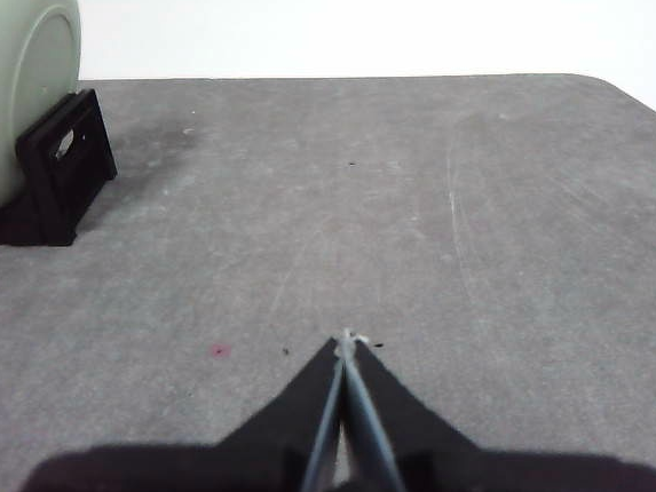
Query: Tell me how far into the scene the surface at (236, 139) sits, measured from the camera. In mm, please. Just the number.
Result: 543
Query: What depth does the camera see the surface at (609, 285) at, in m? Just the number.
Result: 0.330
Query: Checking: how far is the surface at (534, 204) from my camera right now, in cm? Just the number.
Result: 42.1
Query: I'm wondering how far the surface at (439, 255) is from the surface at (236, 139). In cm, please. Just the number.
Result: 27.8
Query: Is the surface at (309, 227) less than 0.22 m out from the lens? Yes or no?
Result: No.
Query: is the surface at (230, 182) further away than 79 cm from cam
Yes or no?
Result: No.
